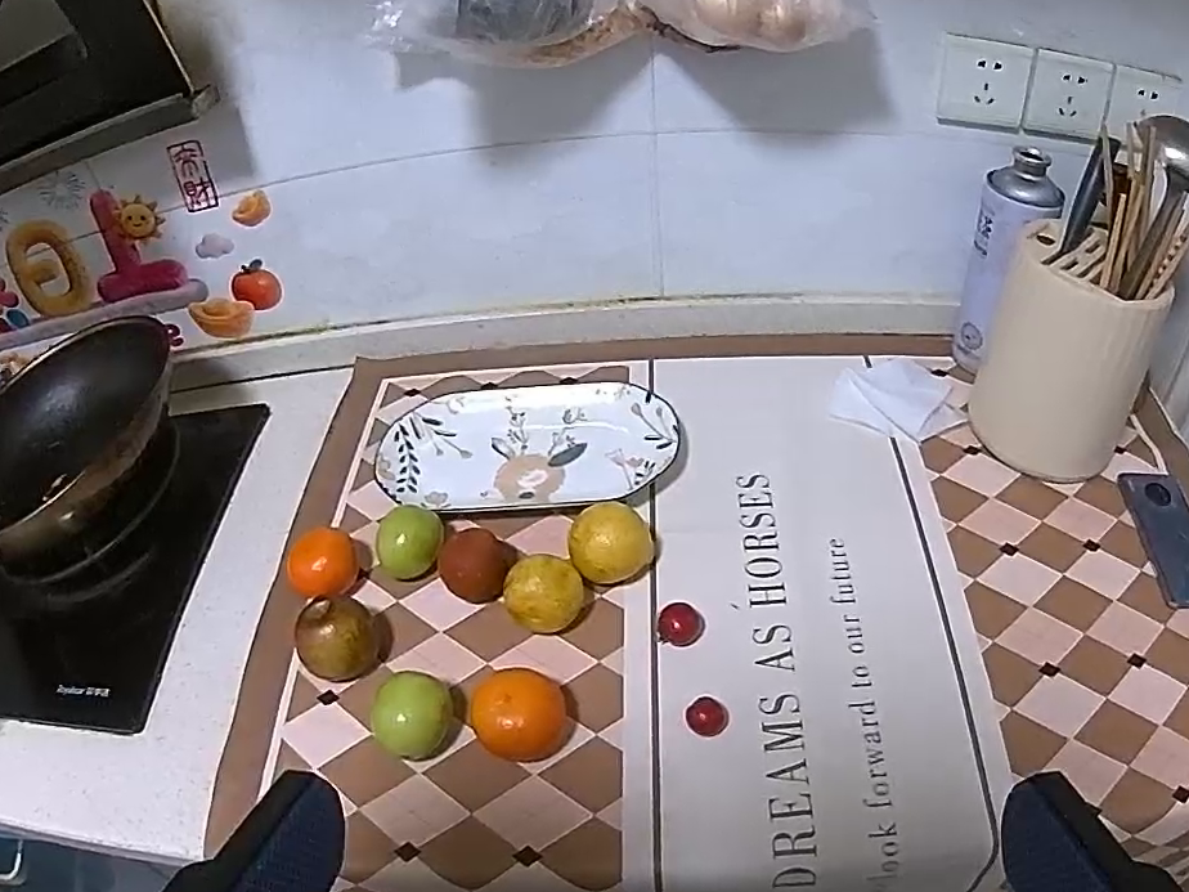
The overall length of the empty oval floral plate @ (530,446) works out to 28.3 centimeters.
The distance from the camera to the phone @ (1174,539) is 62.0 centimeters.
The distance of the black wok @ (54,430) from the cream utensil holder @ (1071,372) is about 100.1 centimeters.
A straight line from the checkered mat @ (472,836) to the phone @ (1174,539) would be 63.3 centimeters long.
